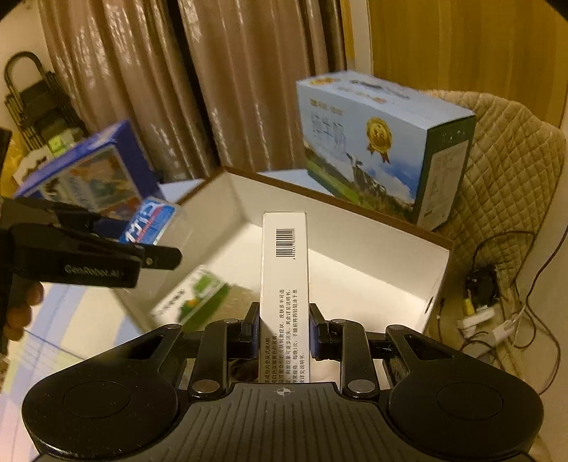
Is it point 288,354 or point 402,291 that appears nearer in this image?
point 288,354

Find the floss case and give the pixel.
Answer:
[147, 223]

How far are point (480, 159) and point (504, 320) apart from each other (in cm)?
47.2

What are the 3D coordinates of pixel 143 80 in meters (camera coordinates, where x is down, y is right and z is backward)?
(-0.922, -0.786, -1.124)

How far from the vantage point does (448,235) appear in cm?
52.1

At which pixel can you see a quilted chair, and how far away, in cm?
(503, 170), 40.0 cm

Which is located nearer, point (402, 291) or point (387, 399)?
point (387, 399)

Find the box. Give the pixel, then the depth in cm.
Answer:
(340, 227), 32.4 cm

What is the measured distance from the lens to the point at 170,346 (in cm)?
7.2

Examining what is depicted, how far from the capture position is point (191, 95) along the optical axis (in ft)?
3.97

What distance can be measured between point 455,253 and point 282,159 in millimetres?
1144

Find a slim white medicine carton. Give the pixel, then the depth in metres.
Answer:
(284, 277), 0.122 metres

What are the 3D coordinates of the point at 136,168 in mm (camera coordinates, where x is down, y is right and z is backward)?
(-127, -243, -378)

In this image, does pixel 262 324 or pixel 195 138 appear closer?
pixel 262 324

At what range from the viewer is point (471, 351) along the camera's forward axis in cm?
46.4

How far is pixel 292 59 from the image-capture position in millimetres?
1016

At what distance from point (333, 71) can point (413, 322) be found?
1.14m

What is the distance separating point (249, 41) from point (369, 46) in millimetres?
902

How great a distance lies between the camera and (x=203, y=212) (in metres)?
0.39

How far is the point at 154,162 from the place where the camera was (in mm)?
1613

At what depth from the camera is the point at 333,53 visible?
0.94 m
